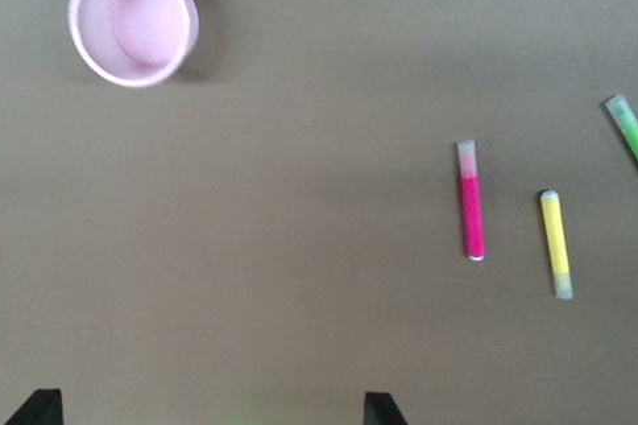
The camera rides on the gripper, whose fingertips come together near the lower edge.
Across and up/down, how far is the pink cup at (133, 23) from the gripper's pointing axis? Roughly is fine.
The gripper should go 9cm left and 22cm up.

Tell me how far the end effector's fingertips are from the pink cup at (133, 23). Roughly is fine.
Around 40cm to the pink cup at (133, 23).

